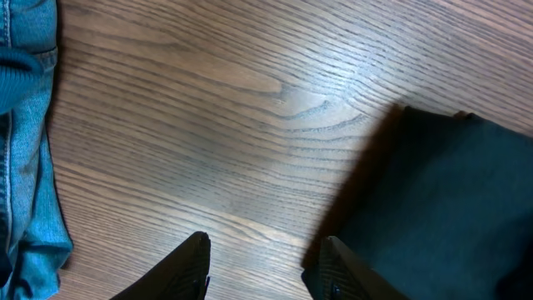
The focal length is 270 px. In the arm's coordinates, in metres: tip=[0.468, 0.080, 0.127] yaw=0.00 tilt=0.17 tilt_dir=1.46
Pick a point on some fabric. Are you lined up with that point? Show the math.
Fabric: at (437, 230)
Spot straight below the gripper: (263, 145)
Offset right in the picture ≈ 0.125 m
Offset up in the picture ≈ -0.049 m
Picture right, in the arm's axes = (cos(yaw), sin(yaw)) = (cos(0.00), sin(0.00)) = (1.000, 0.000)
Picture up, in the arm's axes = (-sin(yaw), cos(yaw)) = (0.000, 1.000)
Move = offset right * picture right + offset up * picture up = 0.125 * (1.000, 0.000) + (-0.049) * (0.000, 1.000) = (0.125, -0.049) m
Goal = tip + move = (0.468, 0.080) + (0.125, -0.049) = (0.593, 0.031) m
Length of the move = sqrt(0.125^2 + (-0.049)^2) = 0.134 m
Lined up (within 0.02 m)? 0.134 >= 0.02, so no
